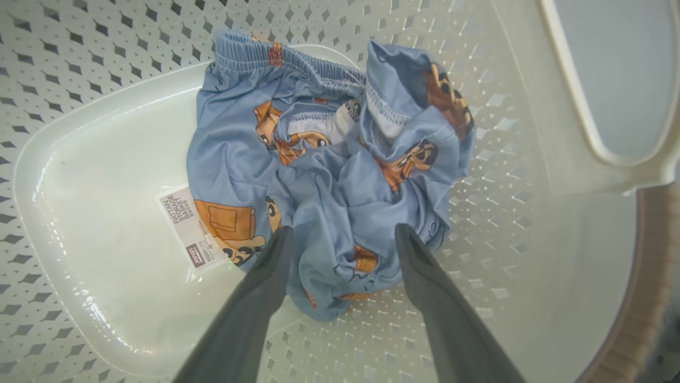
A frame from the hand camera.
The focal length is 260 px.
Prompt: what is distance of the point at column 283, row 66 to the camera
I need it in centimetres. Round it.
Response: 19

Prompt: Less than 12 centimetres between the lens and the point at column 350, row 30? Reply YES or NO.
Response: NO

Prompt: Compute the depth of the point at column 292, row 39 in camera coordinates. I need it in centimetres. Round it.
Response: 20

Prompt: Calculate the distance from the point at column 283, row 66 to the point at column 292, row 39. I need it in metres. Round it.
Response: 0.03

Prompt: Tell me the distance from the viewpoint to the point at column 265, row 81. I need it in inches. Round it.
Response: 7

